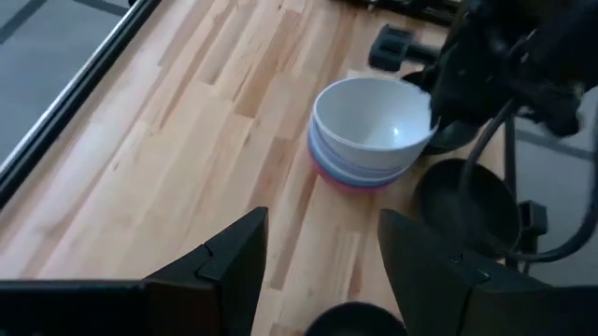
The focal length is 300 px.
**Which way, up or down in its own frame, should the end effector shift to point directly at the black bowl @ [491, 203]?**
Down

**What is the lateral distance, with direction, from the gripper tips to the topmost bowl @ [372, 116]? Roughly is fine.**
87 millimeters right

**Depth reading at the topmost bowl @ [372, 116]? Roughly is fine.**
About 416 millimeters

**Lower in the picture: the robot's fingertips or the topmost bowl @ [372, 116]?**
The robot's fingertips

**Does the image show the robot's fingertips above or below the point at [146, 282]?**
Above

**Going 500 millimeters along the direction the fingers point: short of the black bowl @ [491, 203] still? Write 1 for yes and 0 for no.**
0

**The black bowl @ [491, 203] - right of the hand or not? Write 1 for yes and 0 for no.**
1

